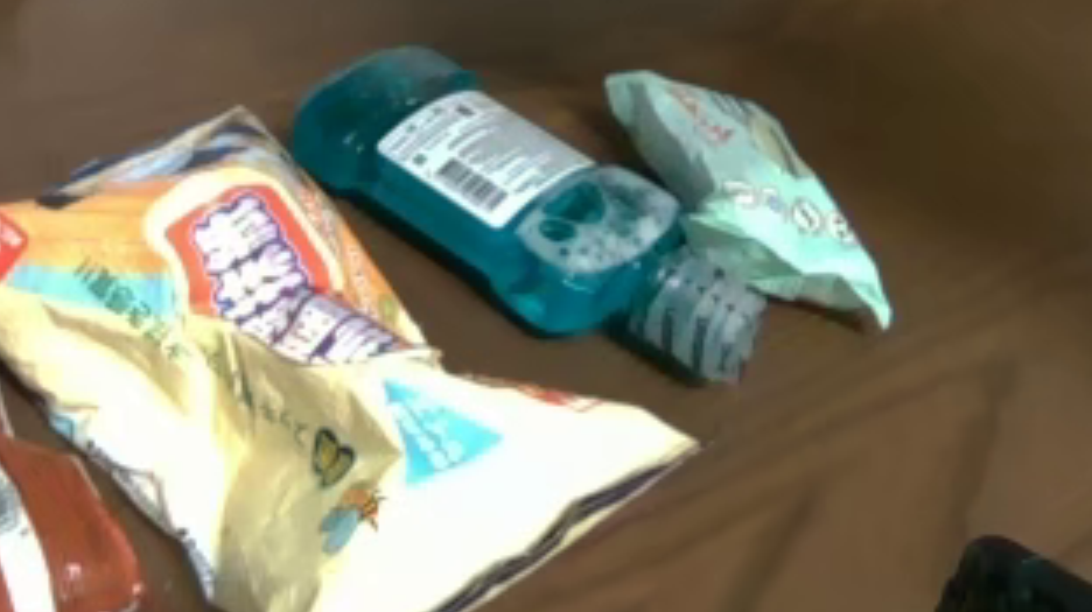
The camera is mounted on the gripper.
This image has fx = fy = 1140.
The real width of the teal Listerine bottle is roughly 5.5 centimetres.
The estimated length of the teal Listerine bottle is 17.3 centimetres.
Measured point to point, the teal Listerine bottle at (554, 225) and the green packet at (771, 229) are 7.5 centimetres apart.
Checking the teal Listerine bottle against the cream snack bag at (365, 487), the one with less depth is the cream snack bag.
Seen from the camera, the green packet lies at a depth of 37.8 centimetres.
